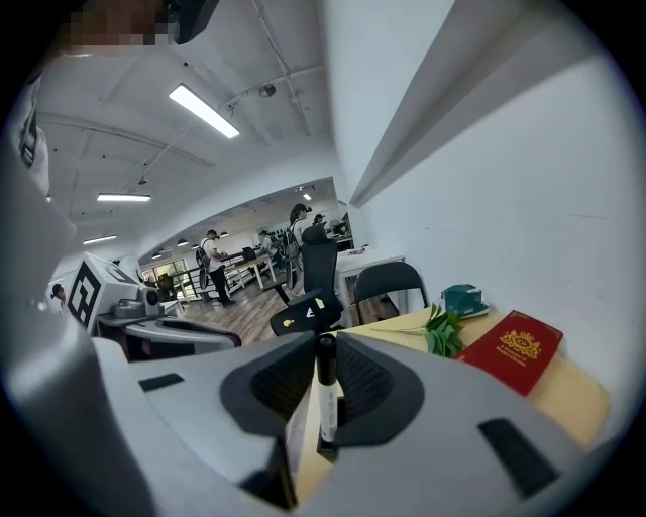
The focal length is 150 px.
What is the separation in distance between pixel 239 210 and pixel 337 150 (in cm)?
342.5

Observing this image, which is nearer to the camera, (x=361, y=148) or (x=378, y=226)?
(x=361, y=148)

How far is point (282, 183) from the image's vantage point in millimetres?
3002

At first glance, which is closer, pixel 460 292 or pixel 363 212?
pixel 460 292

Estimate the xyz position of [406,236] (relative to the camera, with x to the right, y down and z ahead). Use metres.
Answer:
(0.591, -0.159, 1.049)

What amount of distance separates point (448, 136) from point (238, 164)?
4.010 metres

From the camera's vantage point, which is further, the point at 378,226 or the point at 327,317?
the point at 378,226

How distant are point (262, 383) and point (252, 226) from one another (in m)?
4.963

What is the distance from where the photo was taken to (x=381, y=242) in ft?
5.918

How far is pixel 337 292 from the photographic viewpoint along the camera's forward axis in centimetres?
126.5

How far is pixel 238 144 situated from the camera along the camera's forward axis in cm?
268.0

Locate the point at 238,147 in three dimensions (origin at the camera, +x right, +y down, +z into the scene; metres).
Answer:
(-2.053, -2.587, 2.824)

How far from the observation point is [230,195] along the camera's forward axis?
3.116 meters

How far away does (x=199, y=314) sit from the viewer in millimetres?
2845

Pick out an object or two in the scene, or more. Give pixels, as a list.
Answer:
- marker (327, 404)

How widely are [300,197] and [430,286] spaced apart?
411.2 cm

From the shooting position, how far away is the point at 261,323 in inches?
82.44

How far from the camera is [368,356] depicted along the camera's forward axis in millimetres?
69
